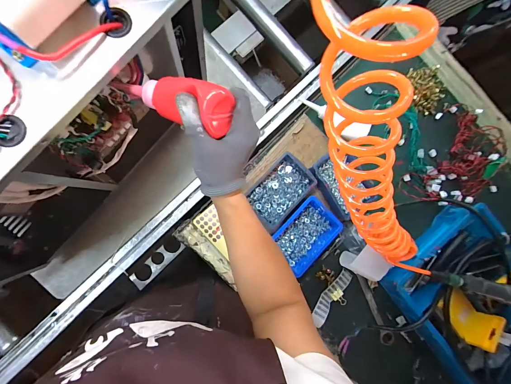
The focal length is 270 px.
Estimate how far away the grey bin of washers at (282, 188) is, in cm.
56.5
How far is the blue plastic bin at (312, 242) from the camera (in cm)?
56.8
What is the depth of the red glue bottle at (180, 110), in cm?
27.6
